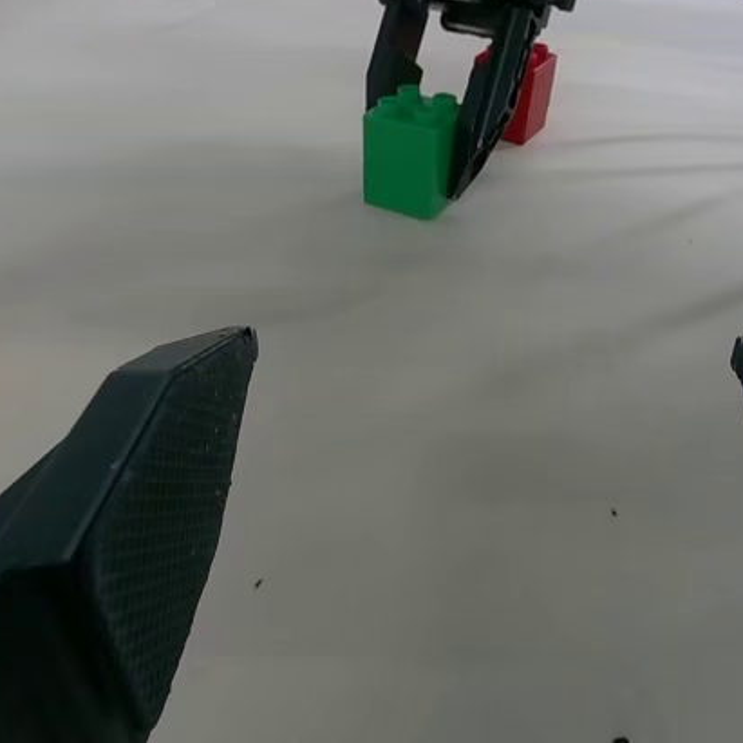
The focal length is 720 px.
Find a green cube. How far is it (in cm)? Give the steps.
Pixel: (413, 150)
Endpoints: (398, 213), (415, 85)
Size in the image = sqrt((415 - 398)^2 + (213 - 85)^2) = 129 px
Physical size: about 5.0 cm
Distance = focal length * physical size / size in the image = 720 * 5.0 / 129 = 27.9 cm
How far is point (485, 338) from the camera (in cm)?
22.5
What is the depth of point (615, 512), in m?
0.172
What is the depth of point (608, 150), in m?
0.348
